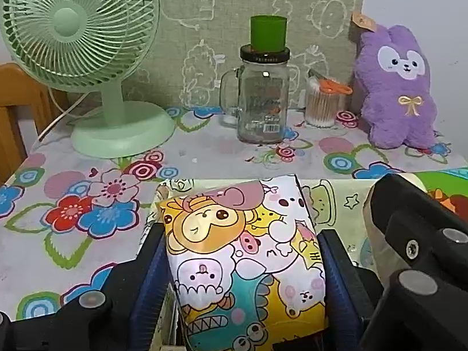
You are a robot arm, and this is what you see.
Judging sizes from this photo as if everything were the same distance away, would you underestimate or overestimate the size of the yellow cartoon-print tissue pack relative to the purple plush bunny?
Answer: overestimate
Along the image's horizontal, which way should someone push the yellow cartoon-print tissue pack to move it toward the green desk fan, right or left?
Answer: left
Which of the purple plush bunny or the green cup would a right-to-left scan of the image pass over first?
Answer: the purple plush bunny
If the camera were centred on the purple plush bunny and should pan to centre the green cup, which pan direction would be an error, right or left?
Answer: right
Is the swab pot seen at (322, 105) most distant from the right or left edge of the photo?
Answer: left
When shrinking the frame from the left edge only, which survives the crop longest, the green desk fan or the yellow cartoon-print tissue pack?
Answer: the yellow cartoon-print tissue pack
